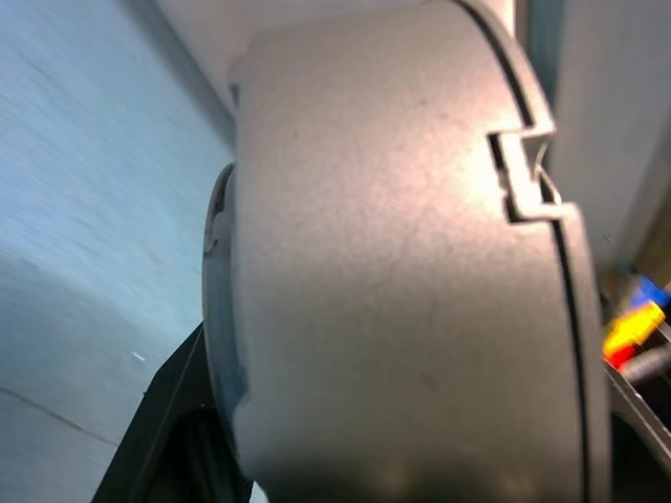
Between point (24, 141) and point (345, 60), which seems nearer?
point (345, 60)

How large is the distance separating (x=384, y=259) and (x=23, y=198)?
13.1 centimetres

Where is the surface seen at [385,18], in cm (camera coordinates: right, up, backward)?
(0.8, 3.7, -6.3)

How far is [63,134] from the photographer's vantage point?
166 mm

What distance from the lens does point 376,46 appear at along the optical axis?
0.062m

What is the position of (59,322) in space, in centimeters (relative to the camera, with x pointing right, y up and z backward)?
(-8.1, -2.0, -12.0)

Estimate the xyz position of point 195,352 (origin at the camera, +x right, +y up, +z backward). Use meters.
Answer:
(-0.026, -0.018, -0.076)

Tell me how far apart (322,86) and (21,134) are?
13.7 cm

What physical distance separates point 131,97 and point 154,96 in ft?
0.160

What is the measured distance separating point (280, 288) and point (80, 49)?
23.4 cm

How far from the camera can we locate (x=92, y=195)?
16.6cm

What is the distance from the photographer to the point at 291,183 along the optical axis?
5.7 centimetres

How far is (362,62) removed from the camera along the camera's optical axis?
61mm

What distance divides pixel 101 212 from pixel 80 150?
30 mm

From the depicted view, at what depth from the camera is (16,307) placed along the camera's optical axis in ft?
0.356

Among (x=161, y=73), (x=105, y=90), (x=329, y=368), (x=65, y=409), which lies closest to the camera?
(x=329, y=368)

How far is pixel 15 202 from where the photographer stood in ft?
0.412

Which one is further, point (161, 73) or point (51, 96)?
point (161, 73)

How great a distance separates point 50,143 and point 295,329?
0.505 feet

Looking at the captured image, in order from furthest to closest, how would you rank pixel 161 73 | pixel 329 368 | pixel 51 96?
1. pixel 161 73
2. pixel 51 96
3. pixel 329 368

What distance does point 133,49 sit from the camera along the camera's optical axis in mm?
301

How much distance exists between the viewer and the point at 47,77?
0.573 feet

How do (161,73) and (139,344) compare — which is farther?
(161,73)
